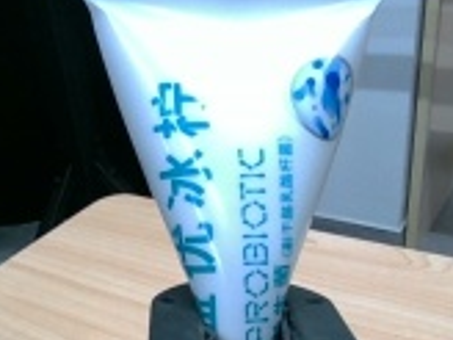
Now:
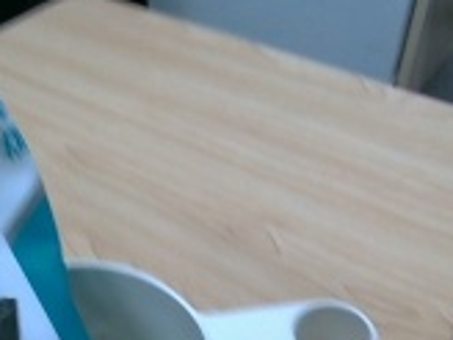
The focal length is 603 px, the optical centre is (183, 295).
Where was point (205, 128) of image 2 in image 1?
hidden
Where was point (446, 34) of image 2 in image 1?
[444, 177]
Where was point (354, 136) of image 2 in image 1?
[409, 309]
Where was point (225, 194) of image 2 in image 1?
out of view
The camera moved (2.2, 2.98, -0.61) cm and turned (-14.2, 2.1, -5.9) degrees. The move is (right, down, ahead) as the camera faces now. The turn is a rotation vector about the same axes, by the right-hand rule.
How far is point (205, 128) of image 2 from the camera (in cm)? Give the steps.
Match in image 1: hidden, so can't triangulate
Depth: about 38.9 cm
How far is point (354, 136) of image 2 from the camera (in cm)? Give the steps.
Match in image 1: (409, 309)
Lens distortion: small
Without the rotation = (409, 309) rotated by (14.2, -2.1, 5.9) degrees = (394, 181)
Shift in y = 181 - 136 = 45 px
Pixels from centre = 181 - 295 = -114 px
Depth = (focal length * move down - pixels from centre * move ahead) / shift = (603 * 2.98 - (-114) * (-0.61)) / 45 = (1796.94 - 69.54) / 45 = 1727.4 / 45 = 38.4 cm
